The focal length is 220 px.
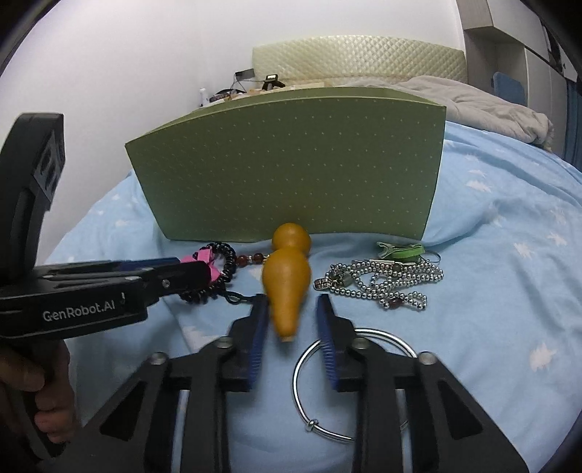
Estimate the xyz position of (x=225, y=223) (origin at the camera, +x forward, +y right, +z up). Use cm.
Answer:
(17.4, -5.1, 1.5)

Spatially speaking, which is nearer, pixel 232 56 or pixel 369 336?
pixel 369 336

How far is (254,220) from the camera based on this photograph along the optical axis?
0.166 m

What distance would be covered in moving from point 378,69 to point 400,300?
178.1 centimetres

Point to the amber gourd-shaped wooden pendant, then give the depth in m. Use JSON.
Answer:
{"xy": [287, 287], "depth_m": 0.108}

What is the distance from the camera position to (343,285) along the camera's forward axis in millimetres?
134

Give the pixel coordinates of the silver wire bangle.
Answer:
[295, 384]

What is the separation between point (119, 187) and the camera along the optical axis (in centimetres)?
44.6

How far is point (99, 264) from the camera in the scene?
0.380ft

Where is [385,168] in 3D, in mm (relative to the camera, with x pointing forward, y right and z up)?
(120, 58, 45)

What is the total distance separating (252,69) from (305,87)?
2.155 ft

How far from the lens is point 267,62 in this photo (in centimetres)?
130.7

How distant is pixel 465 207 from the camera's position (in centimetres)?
17.1

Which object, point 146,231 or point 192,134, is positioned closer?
point 192,134

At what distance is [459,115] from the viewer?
1.490 feet

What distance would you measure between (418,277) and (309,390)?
9.6 centimetres

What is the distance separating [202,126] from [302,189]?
80mm

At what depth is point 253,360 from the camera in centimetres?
7.4

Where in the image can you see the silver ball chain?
[382, 284]

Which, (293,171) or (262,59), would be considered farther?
(262,59)
